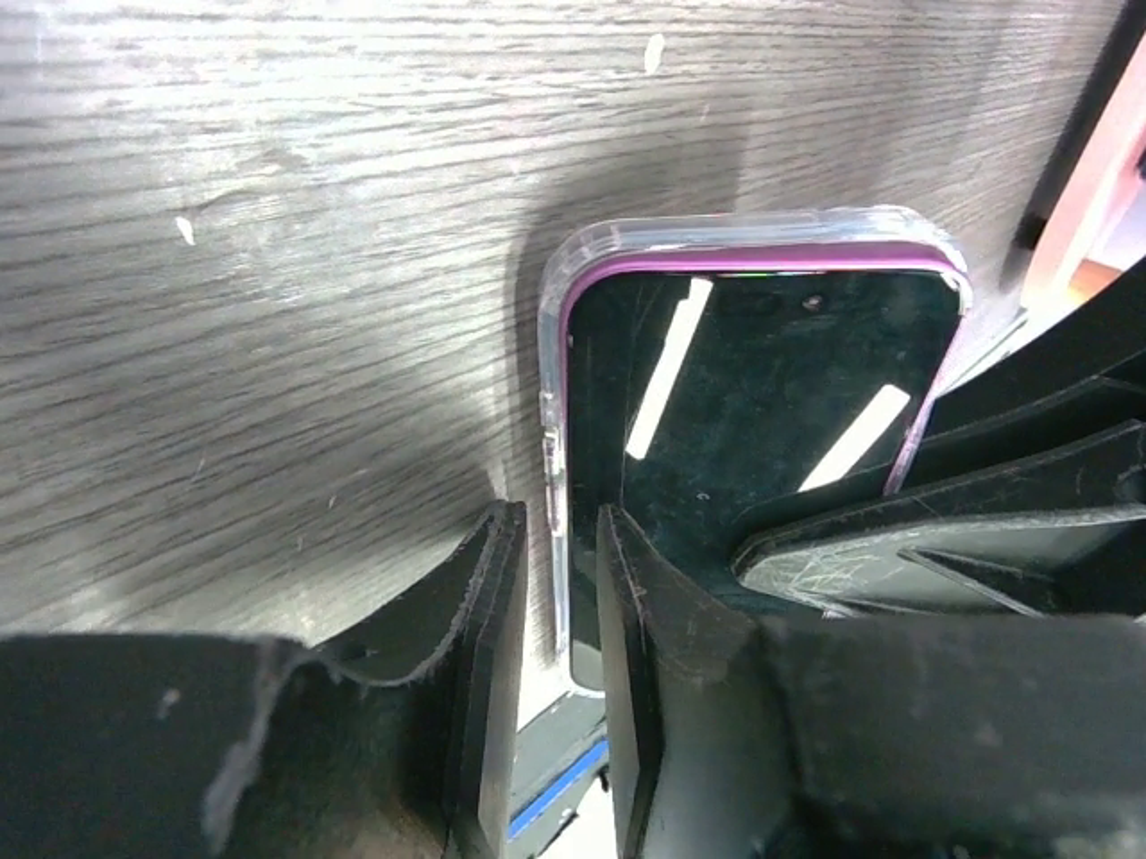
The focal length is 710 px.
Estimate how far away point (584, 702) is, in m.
0.252
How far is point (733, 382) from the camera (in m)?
0.132
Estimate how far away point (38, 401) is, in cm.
7.5
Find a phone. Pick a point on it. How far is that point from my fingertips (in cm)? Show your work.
Where the fingertips would meet: at (559, 519), depth: about 14.9 cm
Phone: at (735, 362), depth: about 12.9 cm
Ahead = object depth - fingertip depth = 12.9 - 14.9 = -2.0 cm
Right of the fingertips: about 3.3 cm
Down from the fingertips: about -3.1 cm
Total distance = sqrt(ahead^2 + right^2 + down^2) = sqrt((-2.0)^2 + 3.3^2 + (-3.1)^2) = 4.9 cm
